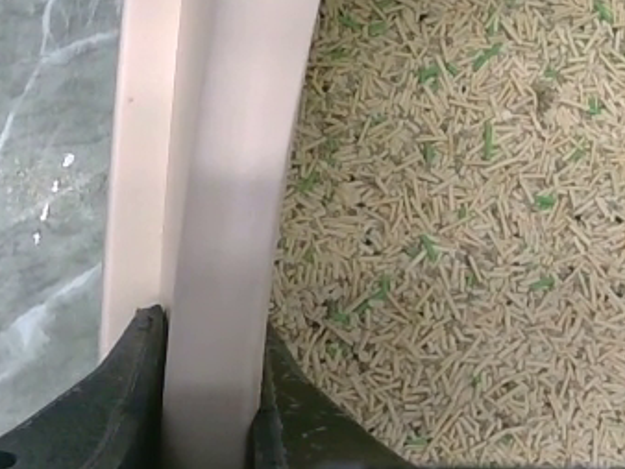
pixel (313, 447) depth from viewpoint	81 millimeters
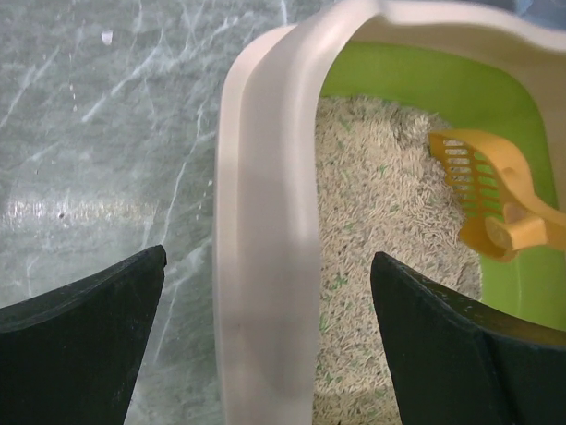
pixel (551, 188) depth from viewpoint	292 millimeters
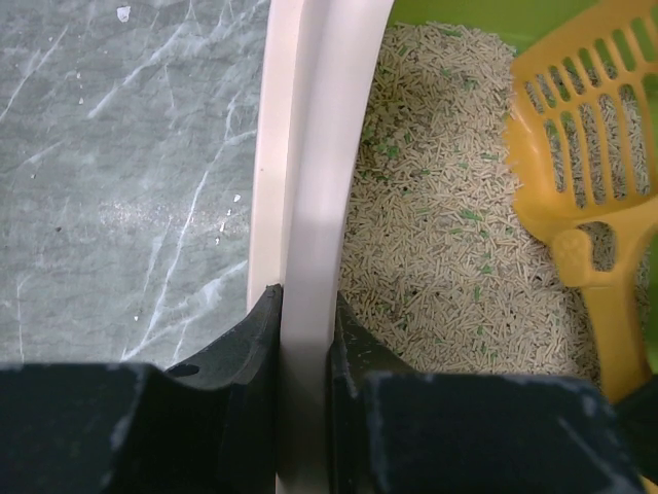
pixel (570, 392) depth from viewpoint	33 millimeters
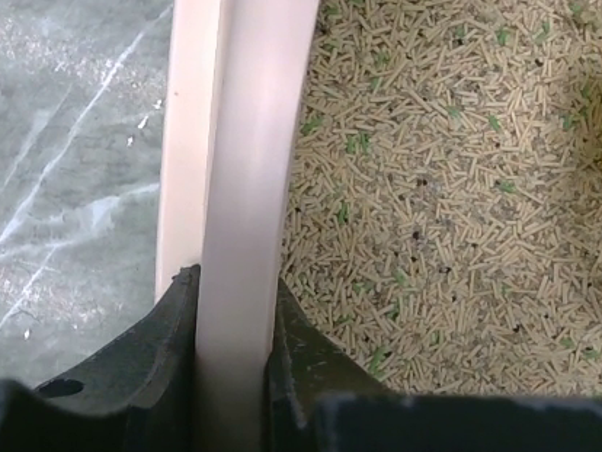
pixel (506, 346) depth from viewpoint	241 millimeters
